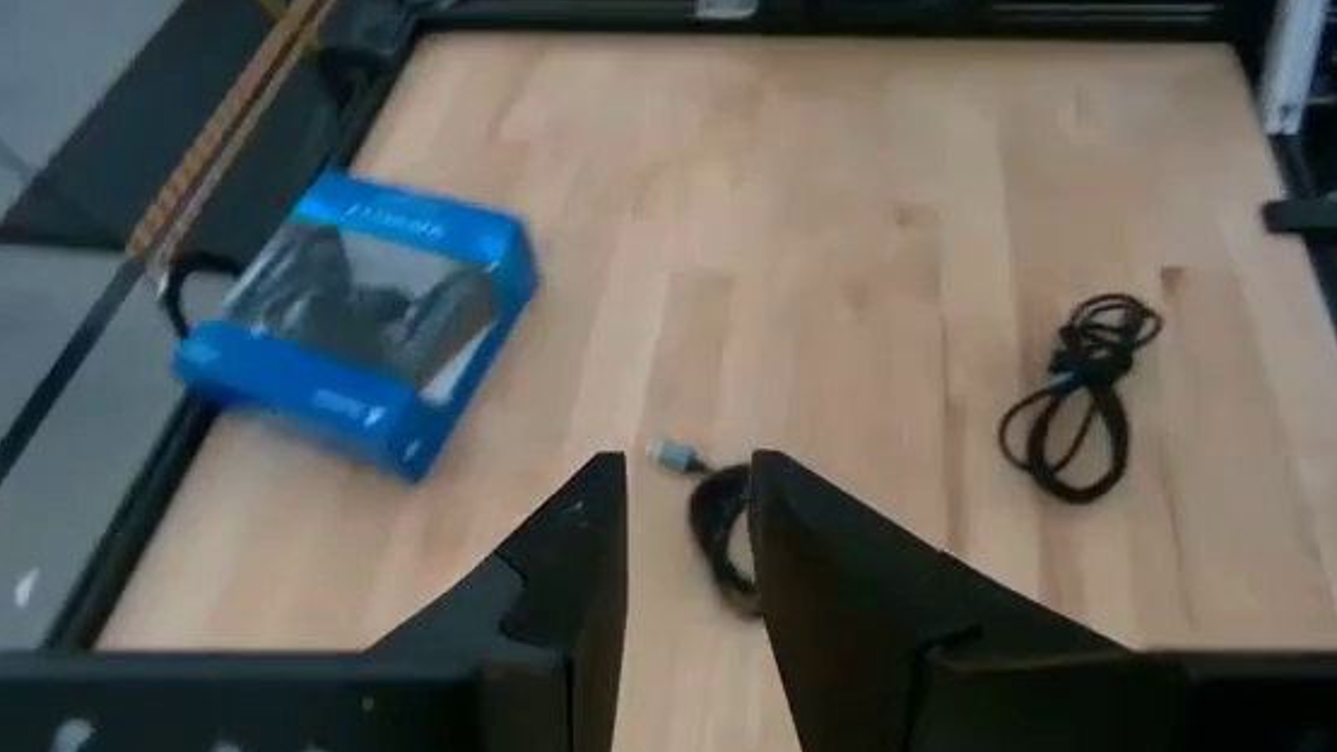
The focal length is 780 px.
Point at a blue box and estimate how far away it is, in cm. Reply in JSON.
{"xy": [379, 297], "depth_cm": 51.1}
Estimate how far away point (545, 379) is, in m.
0.536
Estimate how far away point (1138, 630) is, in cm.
39.9
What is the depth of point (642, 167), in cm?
64.2
